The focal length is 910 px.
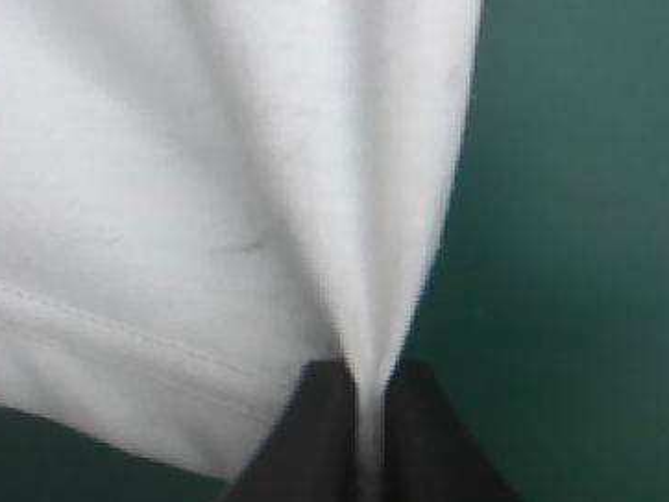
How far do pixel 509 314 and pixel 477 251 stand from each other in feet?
0.048

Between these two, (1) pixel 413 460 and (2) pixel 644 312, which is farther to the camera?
(2) pixel 644 312

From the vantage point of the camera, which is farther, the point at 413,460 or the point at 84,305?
the point at 84,305

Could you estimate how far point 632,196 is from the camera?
0.187 m

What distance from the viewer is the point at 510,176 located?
0.190 metres

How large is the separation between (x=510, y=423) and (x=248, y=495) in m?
0.118

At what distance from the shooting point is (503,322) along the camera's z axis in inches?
7.61

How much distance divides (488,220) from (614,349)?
3.7cm

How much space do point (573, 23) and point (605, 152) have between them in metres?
0.028

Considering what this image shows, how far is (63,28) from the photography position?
0.601ft

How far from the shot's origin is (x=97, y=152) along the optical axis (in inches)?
7.25

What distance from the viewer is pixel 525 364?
19.4cm

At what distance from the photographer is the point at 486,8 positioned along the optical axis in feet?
0.616

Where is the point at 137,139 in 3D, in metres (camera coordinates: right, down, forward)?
(-0.040, -0.023, 0.184)

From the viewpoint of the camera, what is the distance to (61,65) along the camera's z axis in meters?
0.184

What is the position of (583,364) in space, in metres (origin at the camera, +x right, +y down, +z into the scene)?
(0.052, 0.024, 0.192)

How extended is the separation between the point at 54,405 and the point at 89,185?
49mm

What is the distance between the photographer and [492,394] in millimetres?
195

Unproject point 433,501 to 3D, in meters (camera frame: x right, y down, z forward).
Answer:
(0.009, 0.023, 0.086)

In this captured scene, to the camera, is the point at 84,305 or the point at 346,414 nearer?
the point at 346,414

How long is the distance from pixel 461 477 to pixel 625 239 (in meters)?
0.112
